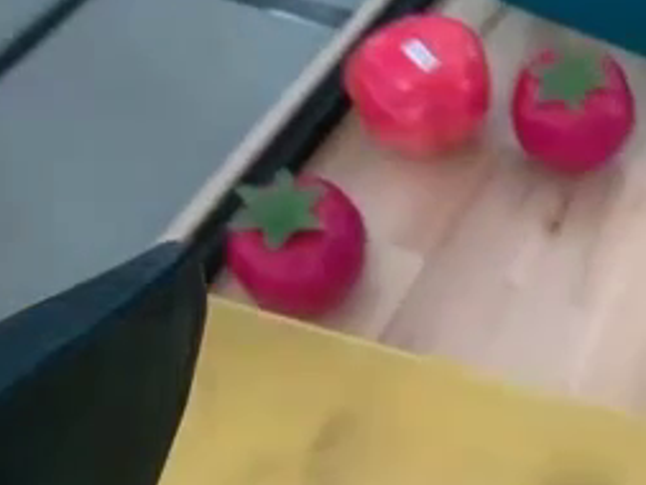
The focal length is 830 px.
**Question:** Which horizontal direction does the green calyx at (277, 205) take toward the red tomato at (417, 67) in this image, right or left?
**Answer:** right

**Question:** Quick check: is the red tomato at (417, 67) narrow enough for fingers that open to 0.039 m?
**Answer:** No.

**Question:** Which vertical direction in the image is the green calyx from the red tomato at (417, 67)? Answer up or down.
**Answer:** down

